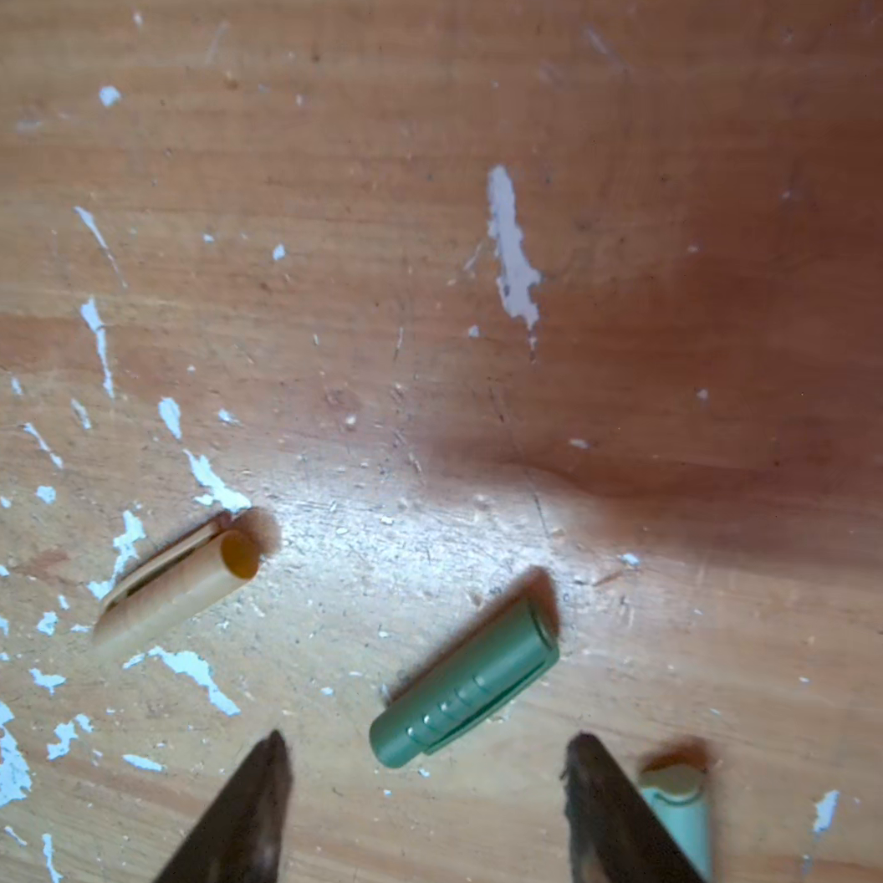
- To drag the paler green cap @ <676, 806> away from the beige cap @ <176, 589>, should I pull it rightward in the picture?
- Yes.
- Suppose I flip the picture like a mirror. Where does the paler green cap @ <676, 806> land relative to the beige cap @ <176, 589>: left or right?
- Left.
- In standard image coordinates, where y grows downward, which of the beige cap @ <176, 589> or the paler green cap @ <676, 806> has the larger y value?
- The paler green cap.
